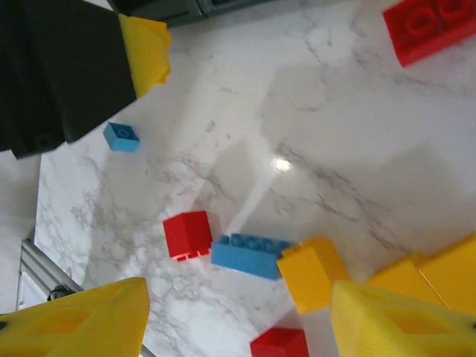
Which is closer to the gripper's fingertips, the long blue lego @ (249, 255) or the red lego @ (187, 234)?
the long blue lego
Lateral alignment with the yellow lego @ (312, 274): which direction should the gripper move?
right
